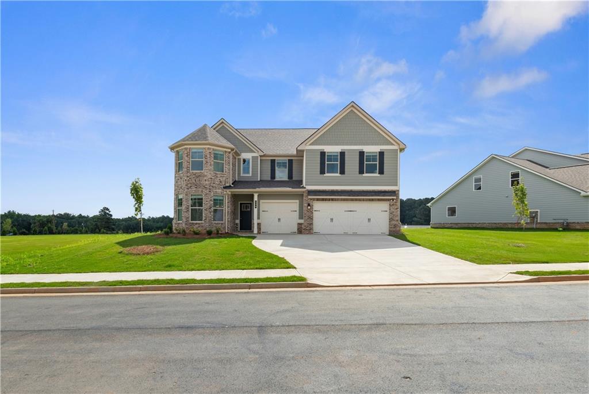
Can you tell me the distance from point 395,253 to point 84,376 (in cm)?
1416

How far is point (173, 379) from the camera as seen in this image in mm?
4551

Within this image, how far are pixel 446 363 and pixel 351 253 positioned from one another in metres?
11.6

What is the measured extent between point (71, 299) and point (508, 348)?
10329mm

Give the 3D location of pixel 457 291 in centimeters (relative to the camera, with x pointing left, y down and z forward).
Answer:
(-442, 257, 933)

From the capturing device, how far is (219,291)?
9938mm

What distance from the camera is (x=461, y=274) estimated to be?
37.9ft

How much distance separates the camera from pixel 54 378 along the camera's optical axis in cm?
469

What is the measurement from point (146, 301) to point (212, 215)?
1488 centimetres

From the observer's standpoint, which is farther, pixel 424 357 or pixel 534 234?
pixel 534 234

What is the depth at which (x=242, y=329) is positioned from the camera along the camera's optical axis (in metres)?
6.47

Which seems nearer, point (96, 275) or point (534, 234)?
point (96, 275)

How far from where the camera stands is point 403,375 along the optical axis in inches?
178

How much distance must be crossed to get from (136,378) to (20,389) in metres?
1.41

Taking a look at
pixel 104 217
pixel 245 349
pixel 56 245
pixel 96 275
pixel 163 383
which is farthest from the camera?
pixel 104 217

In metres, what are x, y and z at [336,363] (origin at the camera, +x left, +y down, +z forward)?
(-0.60, 2.38, 4.93)

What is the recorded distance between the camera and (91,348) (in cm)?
574

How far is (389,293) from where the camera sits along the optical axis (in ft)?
30.6

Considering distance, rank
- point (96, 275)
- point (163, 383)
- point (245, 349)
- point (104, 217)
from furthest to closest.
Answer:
1. point (104, 217)
2. point (96, 275)
3. point (245, 349)
4. point (163, 383)

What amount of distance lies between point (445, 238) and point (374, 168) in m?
6.96

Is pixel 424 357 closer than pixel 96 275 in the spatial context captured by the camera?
Yes

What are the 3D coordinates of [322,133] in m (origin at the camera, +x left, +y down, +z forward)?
(-2.10, -4.71, 25.38)

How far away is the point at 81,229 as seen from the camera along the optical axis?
55.6 meters
